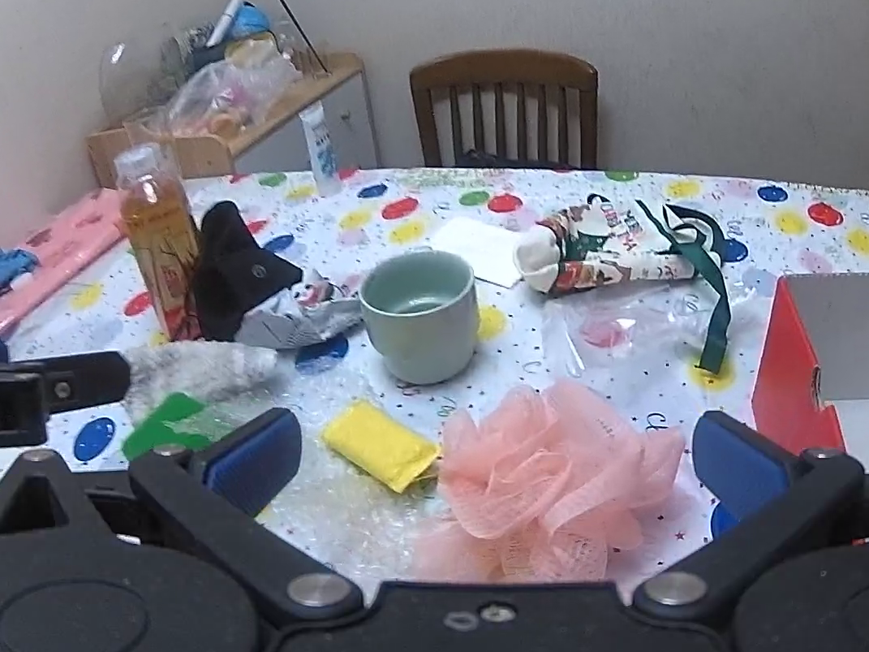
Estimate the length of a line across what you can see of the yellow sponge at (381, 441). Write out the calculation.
True span ~ 4.0 cm
Opposite edges: (362, 470), (396, 420)
Apparent span = sqrt((396 - 362)**2 + (470 - 420)**2) = 60 px
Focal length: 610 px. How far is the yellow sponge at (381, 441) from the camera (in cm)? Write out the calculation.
Depth = focal length * true span / apparent span = 610 * 4.0 / 60 = 40.7 cm
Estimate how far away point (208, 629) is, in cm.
4.6
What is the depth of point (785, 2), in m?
1.16
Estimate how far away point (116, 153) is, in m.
0.94
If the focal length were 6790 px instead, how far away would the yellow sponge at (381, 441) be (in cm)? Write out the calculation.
Depth = focal length * true span / apparent span = 6790 * 4.0 / 60 = 452.7 cm
